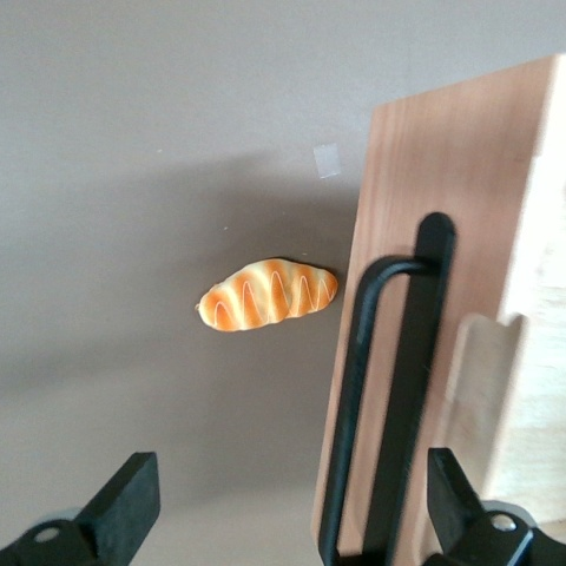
Is the striped orange bread-shaped toy seen at 268,296 less than 60 cm from where the fingers end? Reply YES or NO.
Answer: YES.
how far do the fingers have to go forward to get to the long black bar handle seen at 356,390
Report lengths in cm.
Answer: The long black bar handle seen at 356,390 lies ahead of the gripper tips, along the gripper axis, by 4.7 cm.
Need the left-right offset of the long black bar handle seen at 356,390 wrt the fingertips. Report lengths in cm.
Answer: Centering the tool tip on the long black bar handle seen at 356,390 calls for a sideways translation of 2.7 cm to the right.
